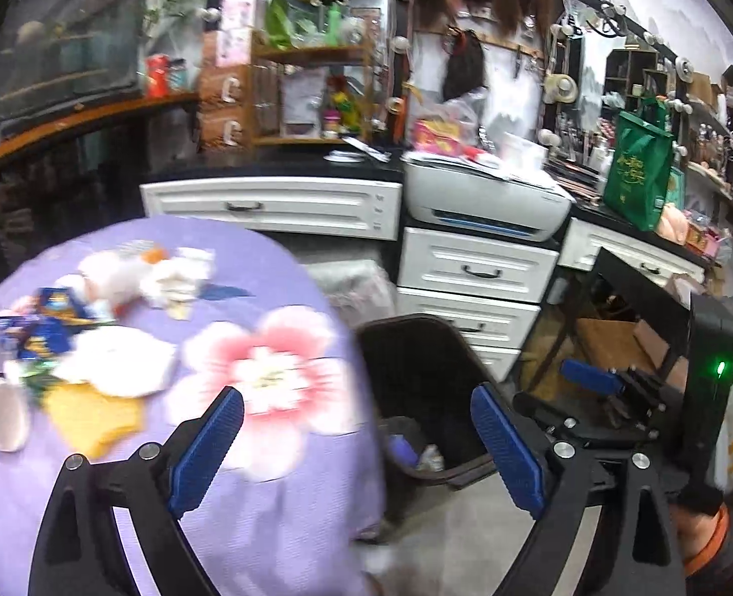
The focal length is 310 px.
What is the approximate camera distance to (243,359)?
0.762ft

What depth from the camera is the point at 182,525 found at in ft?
0.386

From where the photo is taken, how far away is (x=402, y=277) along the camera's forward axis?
0.819 metres

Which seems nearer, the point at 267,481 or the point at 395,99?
the point at 267,481

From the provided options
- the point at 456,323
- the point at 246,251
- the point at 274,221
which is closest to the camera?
the point at 246,251

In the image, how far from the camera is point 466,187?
2.030ft

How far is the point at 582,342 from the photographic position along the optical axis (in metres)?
0.693

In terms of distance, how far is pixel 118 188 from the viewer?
1.063 meters

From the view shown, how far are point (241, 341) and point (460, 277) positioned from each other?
665 mm

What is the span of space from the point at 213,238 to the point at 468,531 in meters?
0.944

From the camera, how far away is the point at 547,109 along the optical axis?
778mm

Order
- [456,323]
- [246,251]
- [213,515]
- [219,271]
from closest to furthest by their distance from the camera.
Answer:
[213,515]
[219,271]
[246,251]
[456,323]

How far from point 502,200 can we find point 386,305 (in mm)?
405

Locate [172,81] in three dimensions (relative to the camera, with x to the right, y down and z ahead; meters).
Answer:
(-0.672, -0.770, 0.716)

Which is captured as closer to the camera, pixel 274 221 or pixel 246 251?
pixel 246 251

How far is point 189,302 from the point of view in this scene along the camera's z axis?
0.287m

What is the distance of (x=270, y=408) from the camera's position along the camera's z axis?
0.652ft

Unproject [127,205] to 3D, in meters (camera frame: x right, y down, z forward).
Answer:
(-1.158, -0.458, 1.115)

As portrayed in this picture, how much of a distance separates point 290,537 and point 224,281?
27.3cm

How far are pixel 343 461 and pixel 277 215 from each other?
27.26 inches

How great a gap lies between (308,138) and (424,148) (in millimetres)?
342

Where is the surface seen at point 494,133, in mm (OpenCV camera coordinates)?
(466, -591, 926)

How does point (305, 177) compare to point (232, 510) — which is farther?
point (305, 177)
